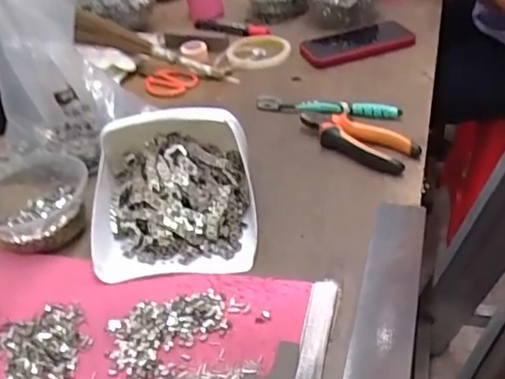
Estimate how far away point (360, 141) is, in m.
0.64
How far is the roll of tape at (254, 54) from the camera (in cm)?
86.1
